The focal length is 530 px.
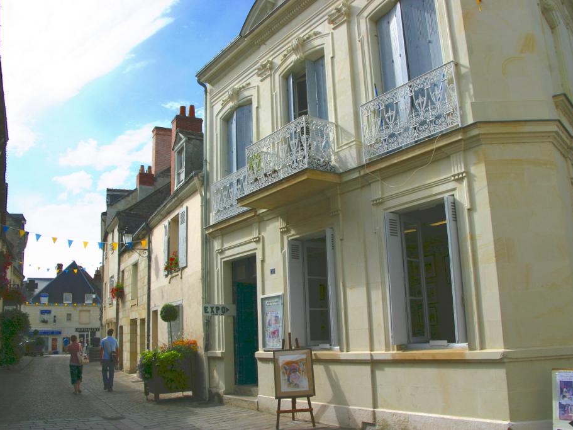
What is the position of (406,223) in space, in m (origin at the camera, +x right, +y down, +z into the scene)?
(1.76, 0.12, 7.84)

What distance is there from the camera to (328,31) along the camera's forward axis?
938 centimetres

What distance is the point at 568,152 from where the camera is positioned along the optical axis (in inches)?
286

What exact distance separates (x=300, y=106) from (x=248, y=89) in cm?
163

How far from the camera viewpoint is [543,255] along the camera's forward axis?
6.37 m

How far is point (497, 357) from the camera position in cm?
609

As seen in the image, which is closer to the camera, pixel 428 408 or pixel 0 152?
pixel 428 408

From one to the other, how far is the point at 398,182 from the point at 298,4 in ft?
14.6

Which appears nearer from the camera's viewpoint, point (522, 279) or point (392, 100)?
point (522, 279)

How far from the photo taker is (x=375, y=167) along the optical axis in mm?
7892

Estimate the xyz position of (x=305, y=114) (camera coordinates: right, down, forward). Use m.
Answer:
(0.37, -1.94, 10.28)

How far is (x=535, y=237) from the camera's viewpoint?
21.1 ft

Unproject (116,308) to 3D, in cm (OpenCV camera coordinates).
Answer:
(-732, 402, 2301)

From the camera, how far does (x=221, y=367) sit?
11.4 meters

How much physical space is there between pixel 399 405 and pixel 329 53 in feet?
18.9

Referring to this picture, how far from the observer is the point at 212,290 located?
12029mm

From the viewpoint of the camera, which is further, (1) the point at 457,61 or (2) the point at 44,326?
(2) the point at 44,326

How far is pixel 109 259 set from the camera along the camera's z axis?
84.3 feet

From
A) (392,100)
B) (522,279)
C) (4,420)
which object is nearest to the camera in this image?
(522,279)

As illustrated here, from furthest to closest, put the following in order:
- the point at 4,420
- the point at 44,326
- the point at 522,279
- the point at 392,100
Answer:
the point at 44,326, the point at 4,420, the point at 392,100, the point at 522,279

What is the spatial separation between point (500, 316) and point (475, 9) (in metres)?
4.07

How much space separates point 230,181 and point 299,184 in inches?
125

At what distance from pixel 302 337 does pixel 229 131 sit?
534cm
